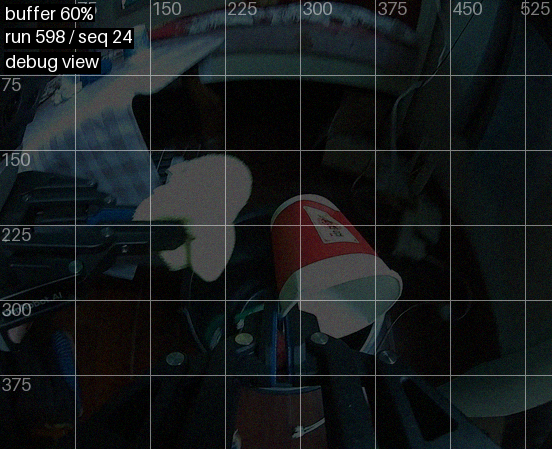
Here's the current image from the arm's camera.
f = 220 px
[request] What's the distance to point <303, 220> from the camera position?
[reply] around 12.1 centimeters
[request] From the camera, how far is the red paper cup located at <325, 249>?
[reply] around 9.8 centimeters
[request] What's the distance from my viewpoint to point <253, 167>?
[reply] around 73.0 centimeters
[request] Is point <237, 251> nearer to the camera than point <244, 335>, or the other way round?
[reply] point <244, 335>
